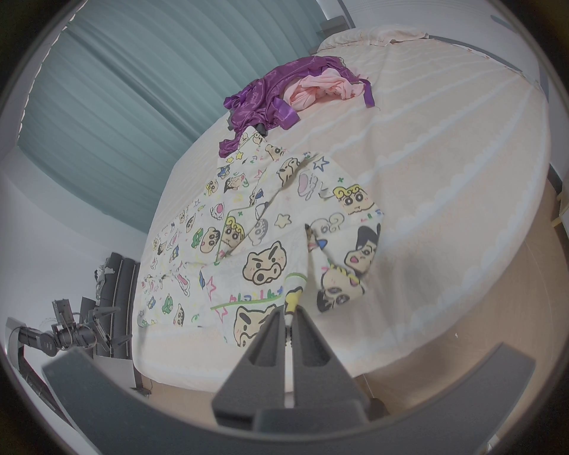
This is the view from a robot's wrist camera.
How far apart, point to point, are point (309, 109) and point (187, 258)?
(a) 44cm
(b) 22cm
a

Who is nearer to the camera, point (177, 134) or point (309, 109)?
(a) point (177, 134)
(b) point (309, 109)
b

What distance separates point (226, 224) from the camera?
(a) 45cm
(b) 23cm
b

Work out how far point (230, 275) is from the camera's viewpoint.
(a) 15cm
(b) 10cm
a

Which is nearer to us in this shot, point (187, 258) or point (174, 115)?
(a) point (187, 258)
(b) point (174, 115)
a

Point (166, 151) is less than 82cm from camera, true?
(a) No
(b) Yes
a

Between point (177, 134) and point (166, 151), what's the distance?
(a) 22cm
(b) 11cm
a

